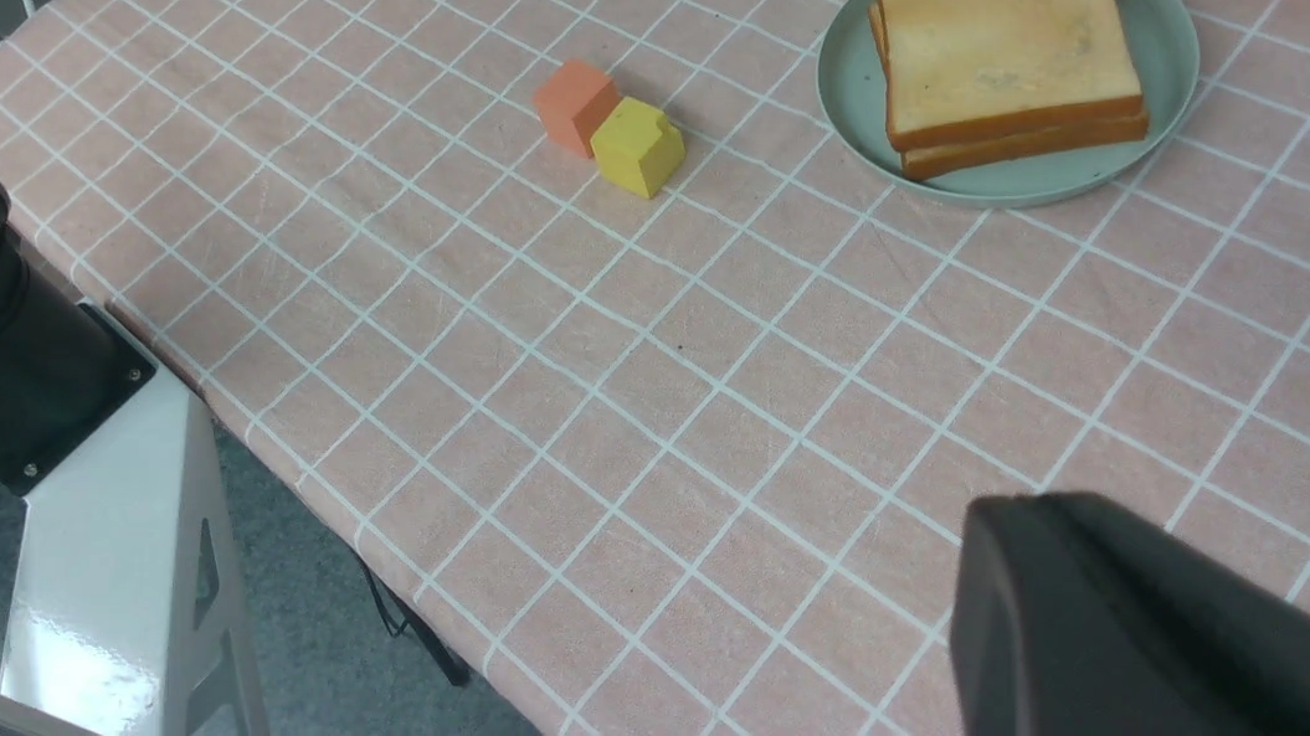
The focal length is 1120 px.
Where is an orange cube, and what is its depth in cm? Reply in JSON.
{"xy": [574, 101], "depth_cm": 62.1}
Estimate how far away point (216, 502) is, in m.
0.646
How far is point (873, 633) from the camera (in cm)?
47.2
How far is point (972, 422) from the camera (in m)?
0.511
